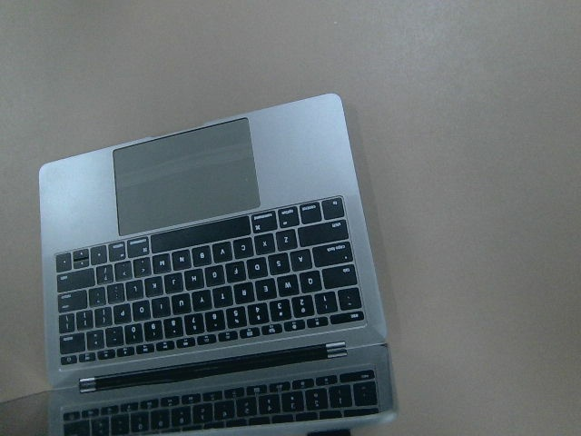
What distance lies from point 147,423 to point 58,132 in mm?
340

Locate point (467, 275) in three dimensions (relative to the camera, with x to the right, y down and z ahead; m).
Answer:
(0.136, 0.046, 0.327)

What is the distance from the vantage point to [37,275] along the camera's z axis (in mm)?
406

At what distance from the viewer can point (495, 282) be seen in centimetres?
32.2

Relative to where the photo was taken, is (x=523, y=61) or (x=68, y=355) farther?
(x=68, y=355)

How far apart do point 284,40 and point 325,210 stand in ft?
0.556

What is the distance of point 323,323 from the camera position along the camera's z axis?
33.4cm

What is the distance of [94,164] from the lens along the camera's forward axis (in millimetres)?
403

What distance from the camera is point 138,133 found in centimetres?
40.9

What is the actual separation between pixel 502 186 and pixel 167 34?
13.55 inches

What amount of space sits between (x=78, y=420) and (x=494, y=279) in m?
0.301

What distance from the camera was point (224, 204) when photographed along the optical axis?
0.368m

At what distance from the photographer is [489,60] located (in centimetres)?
35.1

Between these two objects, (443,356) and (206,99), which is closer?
(443,356)

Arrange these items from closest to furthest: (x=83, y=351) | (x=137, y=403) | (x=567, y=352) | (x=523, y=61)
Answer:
(x=137, y=403) < (x=567, y=352) < (x=523, y=61) < (x=83, y=351)

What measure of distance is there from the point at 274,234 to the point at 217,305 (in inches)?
3.02

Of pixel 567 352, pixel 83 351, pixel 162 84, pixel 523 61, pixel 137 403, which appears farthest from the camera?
pixel 162 84

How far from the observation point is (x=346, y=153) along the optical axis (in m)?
0.354

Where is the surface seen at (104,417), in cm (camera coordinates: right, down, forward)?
(-9.5, 10.2, 21.3)

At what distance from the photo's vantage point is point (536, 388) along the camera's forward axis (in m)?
0.305

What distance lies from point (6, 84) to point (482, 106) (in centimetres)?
48.3

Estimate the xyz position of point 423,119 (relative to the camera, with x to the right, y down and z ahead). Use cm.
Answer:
(11.1, -8.2, 35.4)

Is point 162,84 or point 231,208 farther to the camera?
point 162,84
